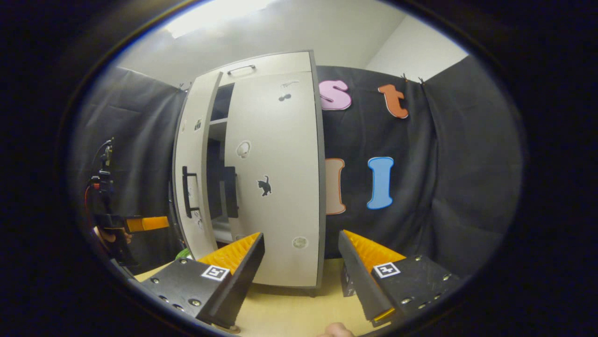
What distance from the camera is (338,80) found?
72.7cm

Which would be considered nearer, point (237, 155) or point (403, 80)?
point (237, 155)

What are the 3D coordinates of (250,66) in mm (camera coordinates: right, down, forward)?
(-190, -460, 420)

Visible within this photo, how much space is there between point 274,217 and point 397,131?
2.599ft

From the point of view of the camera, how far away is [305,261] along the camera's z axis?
1.140 feet

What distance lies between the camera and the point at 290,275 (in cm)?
34.9

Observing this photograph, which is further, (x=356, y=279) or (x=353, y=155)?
(x=353, y=155)

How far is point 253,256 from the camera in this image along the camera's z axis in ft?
0.344

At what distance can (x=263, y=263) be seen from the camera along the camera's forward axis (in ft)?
1.173

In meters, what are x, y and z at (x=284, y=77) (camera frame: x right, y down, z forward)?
(-0.046, -0.332, 0.378)

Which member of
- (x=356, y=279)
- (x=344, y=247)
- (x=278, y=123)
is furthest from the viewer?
(x=278, y=123)

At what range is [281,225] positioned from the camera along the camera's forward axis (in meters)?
0.358

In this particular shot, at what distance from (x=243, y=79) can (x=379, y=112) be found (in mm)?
712

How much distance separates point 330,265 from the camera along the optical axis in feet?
2.065

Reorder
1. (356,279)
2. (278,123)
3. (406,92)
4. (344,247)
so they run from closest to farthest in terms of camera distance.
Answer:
(356,279) < (344,247) < (278,123) < (406,92)

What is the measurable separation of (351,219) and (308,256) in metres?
0.463

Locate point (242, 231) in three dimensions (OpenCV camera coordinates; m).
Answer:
(-0.158, 0.191, 0.363)

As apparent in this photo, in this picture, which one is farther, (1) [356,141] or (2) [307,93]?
(1) [356,141]

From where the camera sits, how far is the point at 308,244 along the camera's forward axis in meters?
0.352

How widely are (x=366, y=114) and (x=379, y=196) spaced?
0.514 m

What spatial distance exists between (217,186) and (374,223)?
0.869 meters

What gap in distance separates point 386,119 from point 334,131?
33.0 centimetres

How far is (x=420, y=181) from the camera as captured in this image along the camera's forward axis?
2.084 feet
